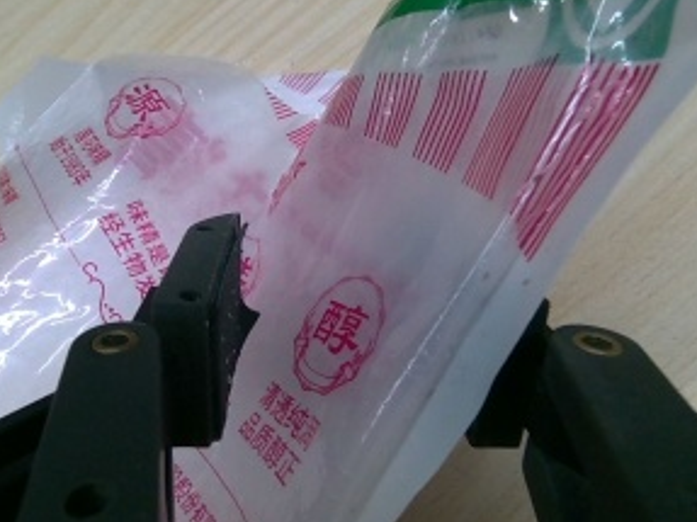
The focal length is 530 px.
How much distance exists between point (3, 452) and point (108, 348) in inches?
0.69

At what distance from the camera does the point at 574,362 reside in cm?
7.0

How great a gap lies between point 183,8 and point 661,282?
0.159m

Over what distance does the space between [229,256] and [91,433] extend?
38 millimetres

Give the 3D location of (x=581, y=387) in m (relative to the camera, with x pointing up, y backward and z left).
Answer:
(-0.015, -0.066, -0.027)

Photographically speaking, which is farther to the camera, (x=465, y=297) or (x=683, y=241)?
(x=683, y=241)

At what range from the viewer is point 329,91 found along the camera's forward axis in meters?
0.148

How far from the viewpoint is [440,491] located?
0.346ft

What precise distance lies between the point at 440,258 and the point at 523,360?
1.9 centimetres

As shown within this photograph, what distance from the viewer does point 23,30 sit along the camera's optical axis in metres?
0.178

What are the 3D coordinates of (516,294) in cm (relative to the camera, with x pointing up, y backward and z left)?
(-0.4, -7.0, -2.1)

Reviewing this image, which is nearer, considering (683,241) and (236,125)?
(683,241)

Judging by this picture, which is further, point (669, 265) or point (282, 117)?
point (282, 117)

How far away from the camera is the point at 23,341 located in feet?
0.379

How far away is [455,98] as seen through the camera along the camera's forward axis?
8.0cm

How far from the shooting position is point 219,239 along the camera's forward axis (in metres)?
0.086

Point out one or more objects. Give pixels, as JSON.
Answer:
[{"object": "bag", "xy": [411, 212]}]

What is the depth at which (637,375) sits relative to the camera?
2.67 inches
